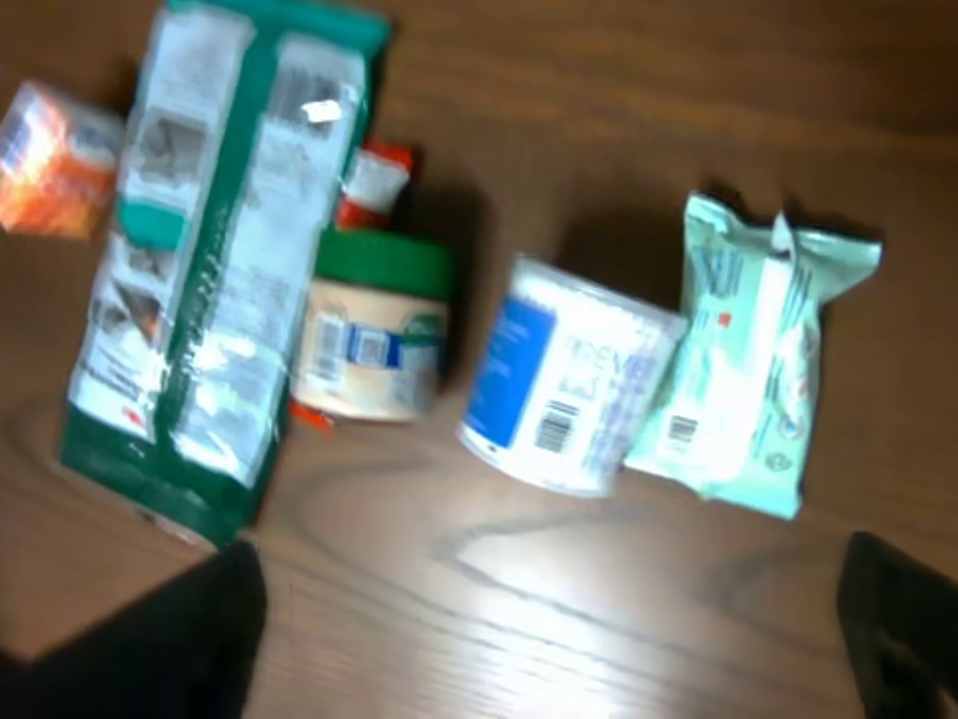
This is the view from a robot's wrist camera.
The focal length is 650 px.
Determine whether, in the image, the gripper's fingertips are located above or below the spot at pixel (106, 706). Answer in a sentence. The gripper's fingertips appear above the spot at pixel (106, 706) in the image.
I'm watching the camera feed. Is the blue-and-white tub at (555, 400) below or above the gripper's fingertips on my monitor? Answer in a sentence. The blue-and-white tub at (555, 400) appears above the gripper's fingertips in the photo.
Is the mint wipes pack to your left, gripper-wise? No.
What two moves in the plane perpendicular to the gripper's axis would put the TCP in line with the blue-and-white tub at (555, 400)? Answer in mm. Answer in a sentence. Go 6 mm right and 49 mm down.
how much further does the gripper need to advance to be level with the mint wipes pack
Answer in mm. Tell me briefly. Something like 180 mm.
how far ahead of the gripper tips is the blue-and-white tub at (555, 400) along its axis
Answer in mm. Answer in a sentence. The blue-and-white tub is 151 mm ahead.
